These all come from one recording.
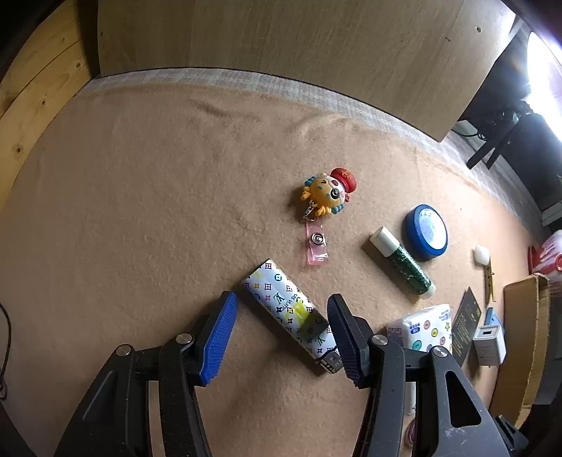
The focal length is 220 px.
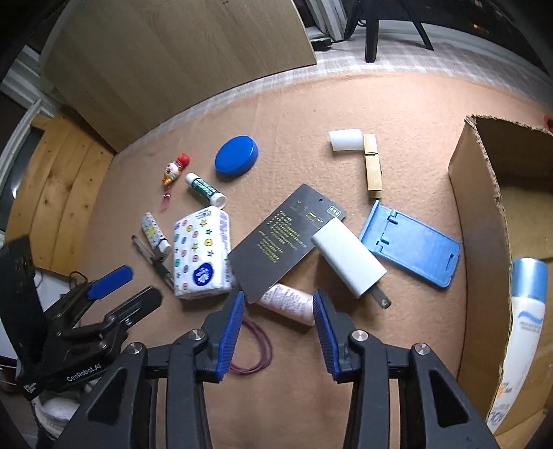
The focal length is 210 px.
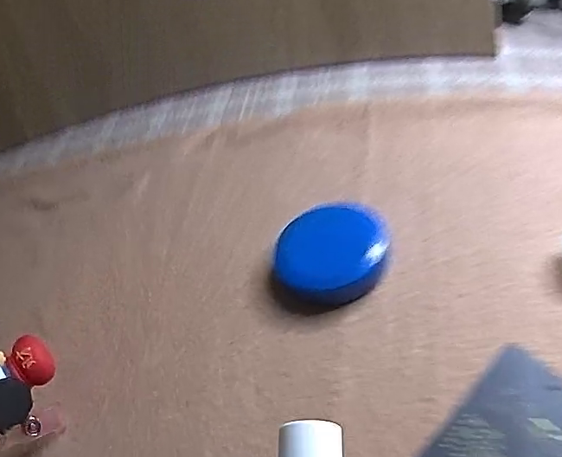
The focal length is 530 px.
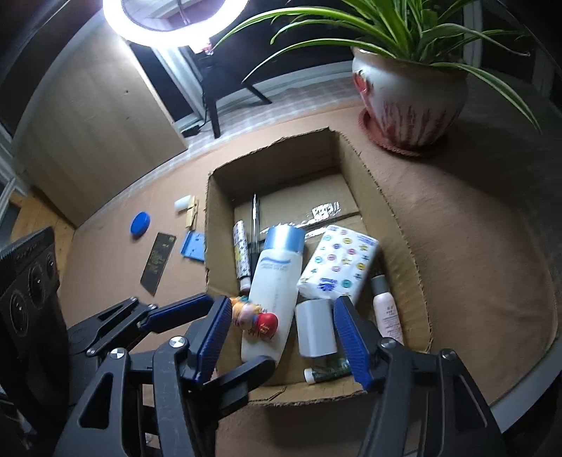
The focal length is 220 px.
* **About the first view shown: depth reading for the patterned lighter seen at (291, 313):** 12 cm
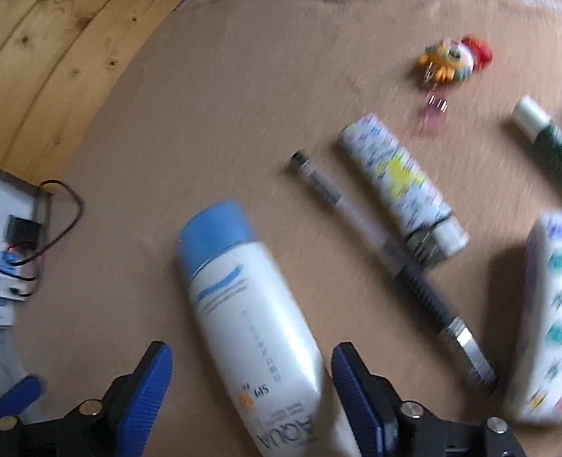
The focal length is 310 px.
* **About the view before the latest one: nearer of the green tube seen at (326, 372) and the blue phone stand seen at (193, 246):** The green tube
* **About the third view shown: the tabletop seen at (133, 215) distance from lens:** 31 cm
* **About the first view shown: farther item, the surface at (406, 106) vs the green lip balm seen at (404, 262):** The surface at (406, 106)
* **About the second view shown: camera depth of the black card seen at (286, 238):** 17 cm
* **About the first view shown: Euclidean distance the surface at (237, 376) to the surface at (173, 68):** 34 cm
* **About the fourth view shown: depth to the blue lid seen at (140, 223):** 34 cm
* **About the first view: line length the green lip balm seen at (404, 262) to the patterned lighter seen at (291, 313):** 9 cm
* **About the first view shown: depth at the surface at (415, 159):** 20 cm
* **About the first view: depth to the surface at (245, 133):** 17 cm
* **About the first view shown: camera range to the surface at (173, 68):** 19 cm
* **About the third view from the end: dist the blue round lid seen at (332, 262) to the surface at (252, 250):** 5 cm
